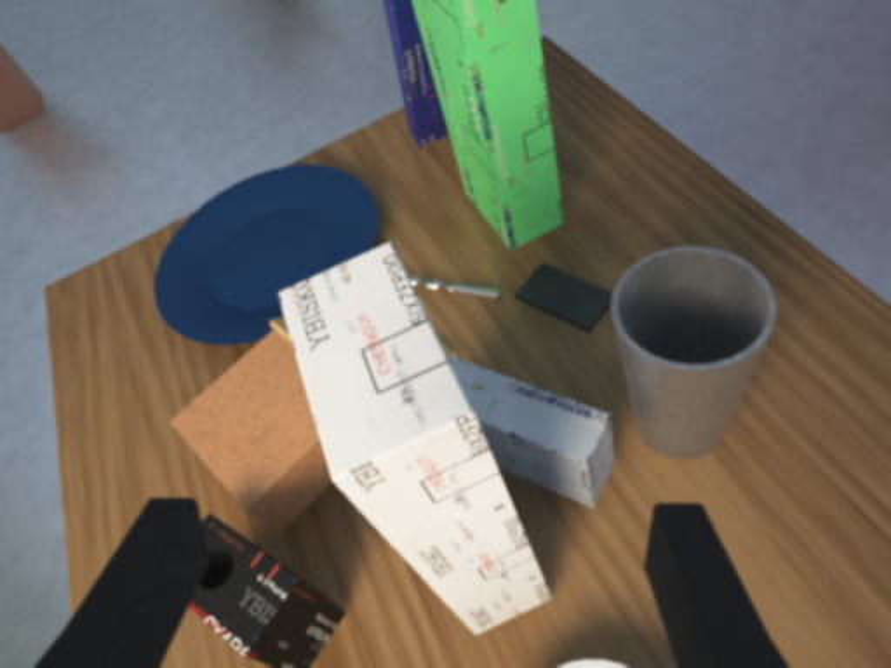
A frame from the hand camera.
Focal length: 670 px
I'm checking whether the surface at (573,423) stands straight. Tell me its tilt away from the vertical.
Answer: 90 deg
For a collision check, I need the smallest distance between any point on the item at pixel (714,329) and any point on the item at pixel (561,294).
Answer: 58 millimetres
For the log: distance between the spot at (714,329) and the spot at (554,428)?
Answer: 101 millimetres
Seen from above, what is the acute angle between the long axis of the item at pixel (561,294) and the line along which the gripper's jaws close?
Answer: 38 deg
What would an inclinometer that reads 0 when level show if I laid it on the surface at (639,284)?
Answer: 84 deg
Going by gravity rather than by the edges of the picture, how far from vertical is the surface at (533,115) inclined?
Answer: 0 deg
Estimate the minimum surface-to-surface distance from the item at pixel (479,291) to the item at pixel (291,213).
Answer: 28 millimetres
